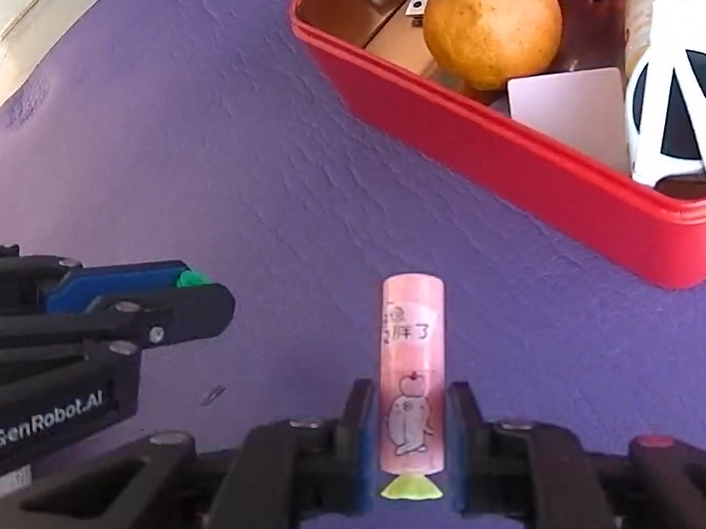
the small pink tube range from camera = 15 centimeters
